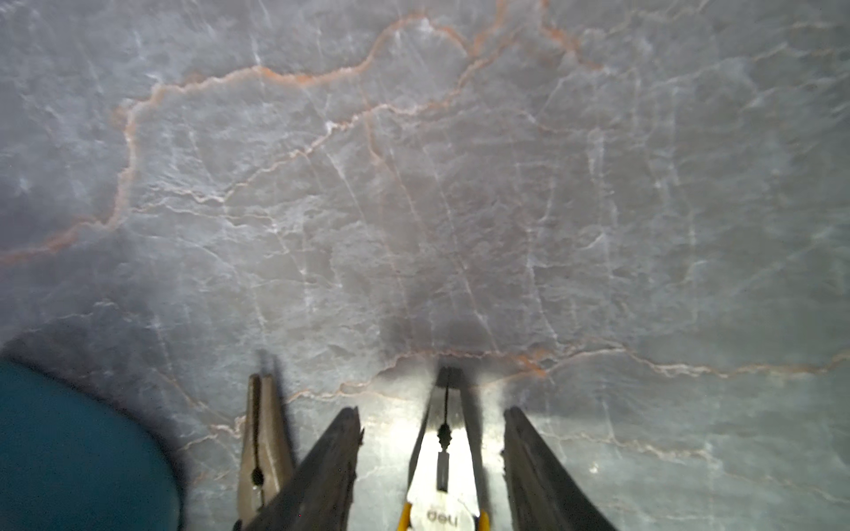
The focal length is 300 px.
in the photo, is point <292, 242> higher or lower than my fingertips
Higher.
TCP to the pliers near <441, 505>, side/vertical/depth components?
Right: 0.4 cm, down: 2.0 cm and back: 1.1 cm.
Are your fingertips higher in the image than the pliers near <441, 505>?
Yes.
